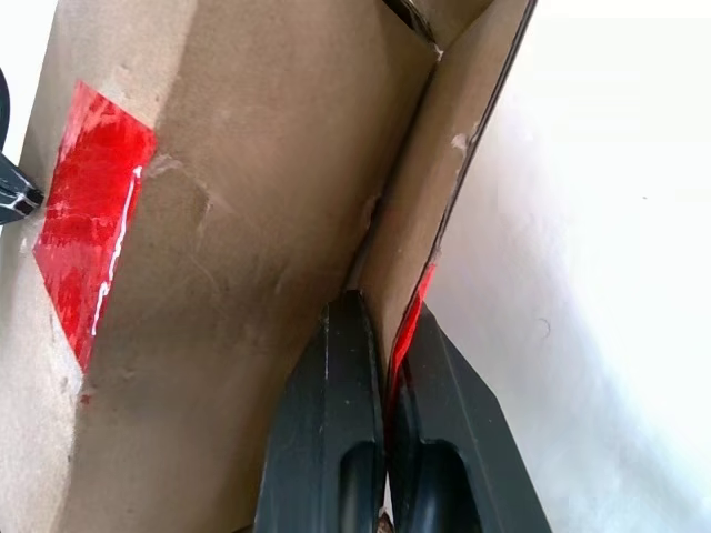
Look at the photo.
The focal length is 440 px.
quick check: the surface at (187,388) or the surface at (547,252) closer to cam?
The surface at (187,388).
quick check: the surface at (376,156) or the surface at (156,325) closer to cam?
The surface at (156,325).
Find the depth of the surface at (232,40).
7 cm.
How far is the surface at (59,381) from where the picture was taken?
8 cm.
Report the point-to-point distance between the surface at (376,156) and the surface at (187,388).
6 cm.
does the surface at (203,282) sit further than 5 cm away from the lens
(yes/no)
Yes.
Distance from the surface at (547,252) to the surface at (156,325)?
9 cm.
